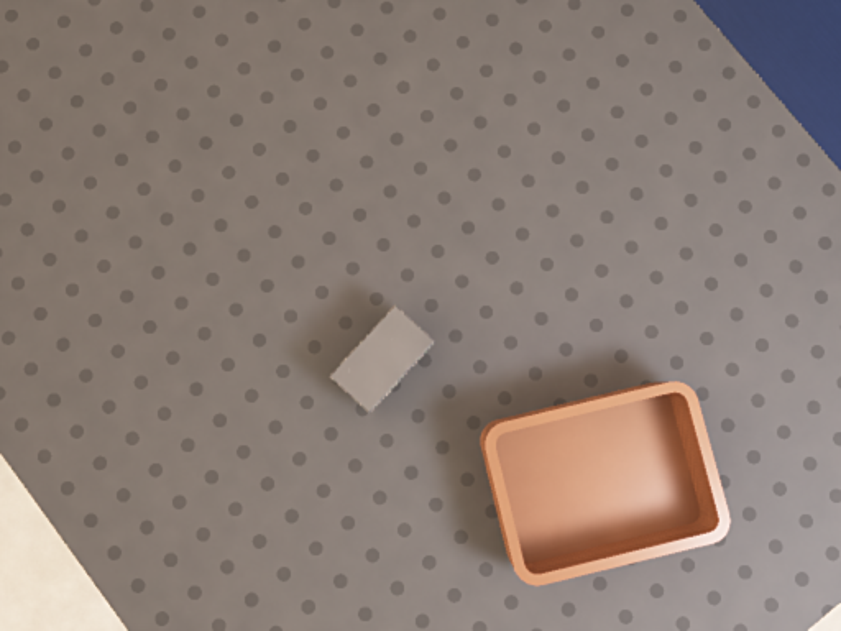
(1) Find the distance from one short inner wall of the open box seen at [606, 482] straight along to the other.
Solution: 139 mm
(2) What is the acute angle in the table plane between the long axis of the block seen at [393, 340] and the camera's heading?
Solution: 43°
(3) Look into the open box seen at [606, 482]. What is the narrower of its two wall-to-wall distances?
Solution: 99 mm
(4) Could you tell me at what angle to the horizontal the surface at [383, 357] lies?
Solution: 0°
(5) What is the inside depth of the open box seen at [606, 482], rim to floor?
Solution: 36 mm
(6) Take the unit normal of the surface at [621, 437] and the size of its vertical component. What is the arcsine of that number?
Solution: 90°
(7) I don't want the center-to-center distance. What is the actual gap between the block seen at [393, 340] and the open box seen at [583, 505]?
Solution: 71 mm
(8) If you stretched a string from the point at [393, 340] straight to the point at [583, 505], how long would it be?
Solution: 186 mm
